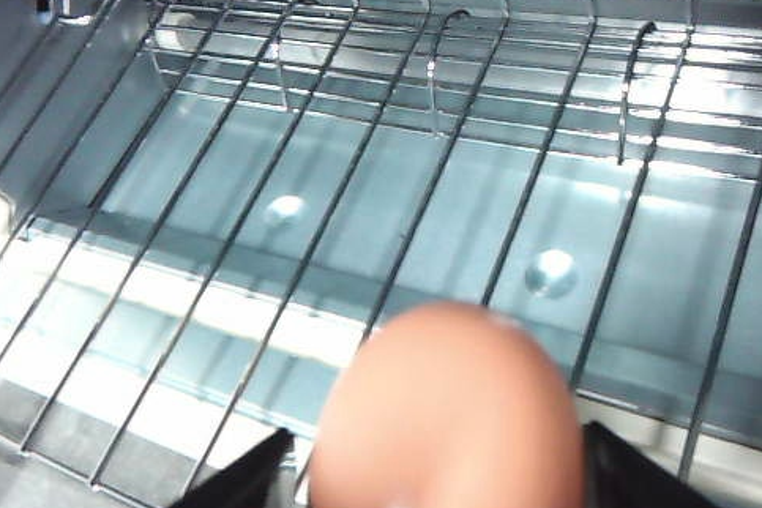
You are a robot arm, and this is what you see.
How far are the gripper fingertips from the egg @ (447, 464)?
About 25 mm.
